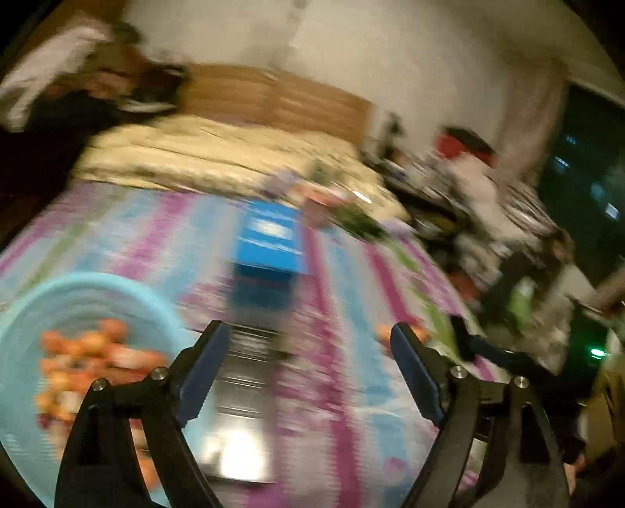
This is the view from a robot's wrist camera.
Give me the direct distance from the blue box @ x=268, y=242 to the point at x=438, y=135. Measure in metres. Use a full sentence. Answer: As the crow flies, the blue box @ x=268, y=242 to the point at x=438, y=135 is 2.17m.
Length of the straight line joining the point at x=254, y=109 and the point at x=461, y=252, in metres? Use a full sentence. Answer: distance from the point at x=254, y=109 to the point at x=461, y=252 is roughly 1.80m
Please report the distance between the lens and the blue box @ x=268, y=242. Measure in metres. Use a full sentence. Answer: Seen from the camera, the blue box @ x=268, y=242 lies at a depth of 0.28m.
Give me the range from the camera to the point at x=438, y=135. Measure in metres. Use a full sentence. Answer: The estimated depth of the point at x=438, y=135 from the camera is 1.73m.
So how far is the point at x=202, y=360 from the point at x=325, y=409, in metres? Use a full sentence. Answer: A straight line from the point at x=202, y=360 to the point at x=325, y=409 would be 0.30m long.
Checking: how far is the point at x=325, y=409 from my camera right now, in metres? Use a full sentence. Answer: The picture puts the point at x=325, y=409 at a depth of 0.31m.
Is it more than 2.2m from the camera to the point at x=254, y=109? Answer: No.
